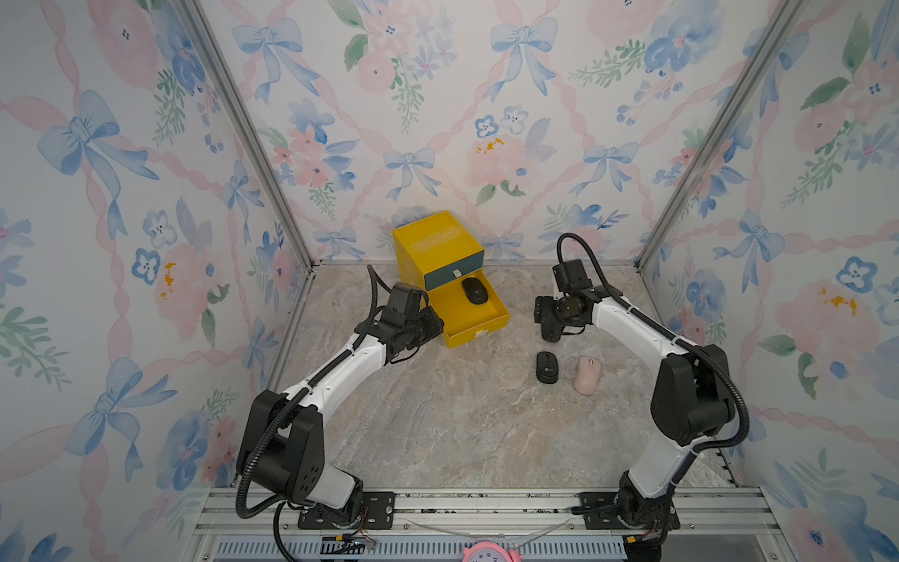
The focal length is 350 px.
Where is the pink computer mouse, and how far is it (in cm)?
(586, 375), 94.2 cm
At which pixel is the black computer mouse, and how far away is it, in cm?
(547, 362), 96.7 cm
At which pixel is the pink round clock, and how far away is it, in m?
(481, 551), 0.691 m
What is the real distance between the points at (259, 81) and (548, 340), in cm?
99.5
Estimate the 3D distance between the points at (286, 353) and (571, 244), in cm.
99.0
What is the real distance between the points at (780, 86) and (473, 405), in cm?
99.3
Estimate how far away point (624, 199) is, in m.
1.075
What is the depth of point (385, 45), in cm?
77.8
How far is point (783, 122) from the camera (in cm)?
74.5
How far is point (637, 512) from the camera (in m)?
0.665
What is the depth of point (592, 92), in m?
0.850
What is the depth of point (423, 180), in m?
1.031
